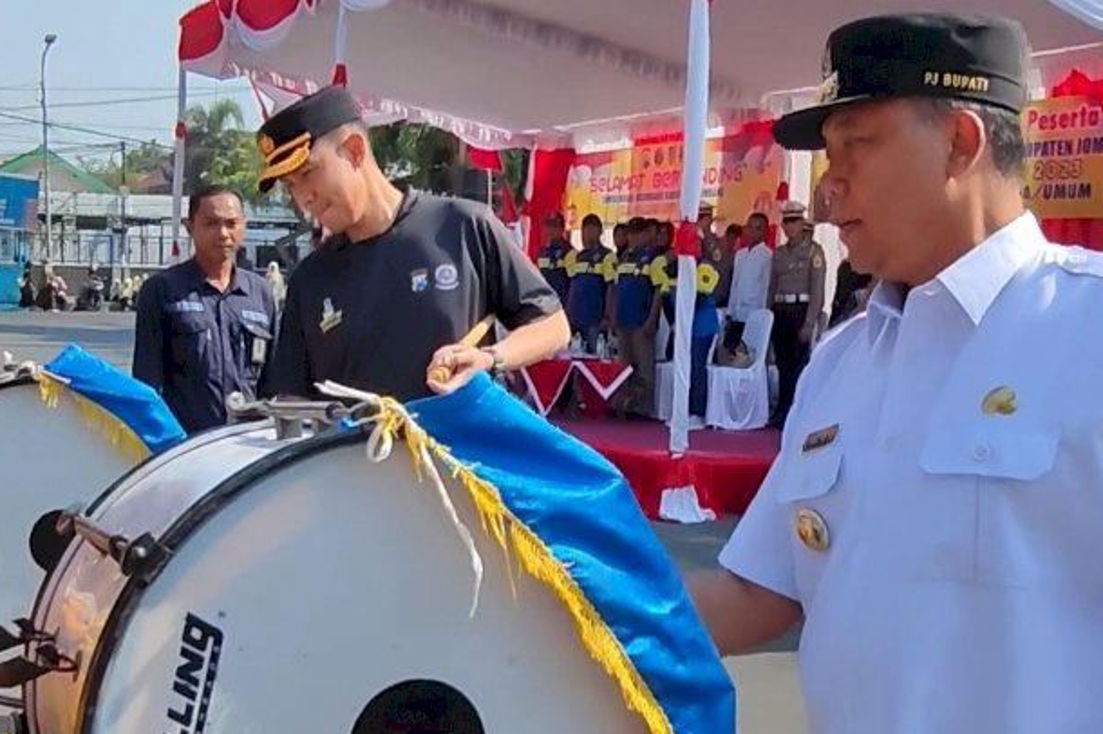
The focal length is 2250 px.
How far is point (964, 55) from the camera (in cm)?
204.0
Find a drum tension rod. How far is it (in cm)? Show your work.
Pixel: (114, 545)
Edges: (60, 519), (158, 564)
Size in pixels = sqrt((158 - 60)^2 + (564 - 519)^2) = 108 px
True size ≈ 8.8 cm
Distance from the camera = focal length * true size / size in pixels = 2250 * 8.8 / 108 = 183.3 cm
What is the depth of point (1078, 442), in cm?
197.8
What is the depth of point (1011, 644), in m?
1.993
